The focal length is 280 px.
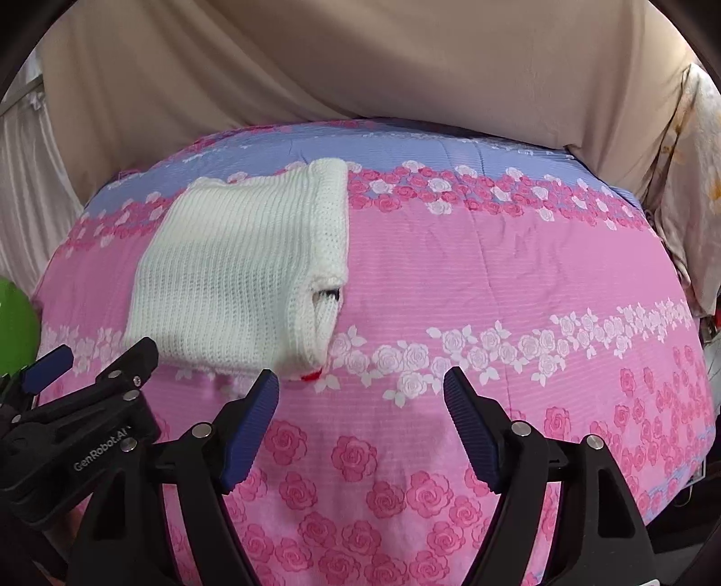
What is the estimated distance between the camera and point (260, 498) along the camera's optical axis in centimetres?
17.7

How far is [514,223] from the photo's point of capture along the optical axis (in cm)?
33.5

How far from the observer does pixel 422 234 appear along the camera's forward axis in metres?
0.325

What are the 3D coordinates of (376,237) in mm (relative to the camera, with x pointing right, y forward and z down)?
(20, 322, -76)

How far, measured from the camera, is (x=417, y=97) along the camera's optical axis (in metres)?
0.413

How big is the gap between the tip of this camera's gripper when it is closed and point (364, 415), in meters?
0.106

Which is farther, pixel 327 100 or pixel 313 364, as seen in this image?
pixel 327 100

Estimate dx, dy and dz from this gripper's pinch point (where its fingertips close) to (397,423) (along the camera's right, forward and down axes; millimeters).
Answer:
(30, 85, 63)

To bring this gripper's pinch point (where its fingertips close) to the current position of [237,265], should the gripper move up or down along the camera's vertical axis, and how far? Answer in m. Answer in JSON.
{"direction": "up", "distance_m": 0.068}

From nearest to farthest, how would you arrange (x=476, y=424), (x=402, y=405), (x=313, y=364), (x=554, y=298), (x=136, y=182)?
(x=476, y=424) → (x=313, y=364) → (x=402, y=405) → (x=554, y=298) → (x=136, y=182)

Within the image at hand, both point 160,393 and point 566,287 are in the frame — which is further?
point 566,287

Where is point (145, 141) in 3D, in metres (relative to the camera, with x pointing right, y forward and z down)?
(-0.564, 0.474, -0.421)

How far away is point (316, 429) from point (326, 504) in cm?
6.5

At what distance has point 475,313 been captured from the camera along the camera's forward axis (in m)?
0.267

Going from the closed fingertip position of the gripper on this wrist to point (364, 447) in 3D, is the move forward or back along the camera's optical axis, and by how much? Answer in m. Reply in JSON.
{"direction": "forward", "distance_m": 0.074}

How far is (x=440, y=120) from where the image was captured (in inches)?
18.40

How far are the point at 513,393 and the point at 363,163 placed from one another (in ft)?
1.278

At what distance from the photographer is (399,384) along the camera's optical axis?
0.232 meters

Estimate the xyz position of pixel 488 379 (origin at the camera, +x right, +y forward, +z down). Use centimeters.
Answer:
(11.8, 23.0, 7.1)

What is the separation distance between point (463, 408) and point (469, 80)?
0.520 meters

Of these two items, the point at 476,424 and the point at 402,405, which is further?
the point at 402,405

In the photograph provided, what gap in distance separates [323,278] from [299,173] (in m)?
0.156

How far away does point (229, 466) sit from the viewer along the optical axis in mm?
64

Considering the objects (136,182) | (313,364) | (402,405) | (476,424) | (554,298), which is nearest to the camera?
(476,424)

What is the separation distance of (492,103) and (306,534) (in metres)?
0.664

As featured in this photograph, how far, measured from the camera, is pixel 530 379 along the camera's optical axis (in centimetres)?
22.5

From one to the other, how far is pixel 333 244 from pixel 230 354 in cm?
12.1
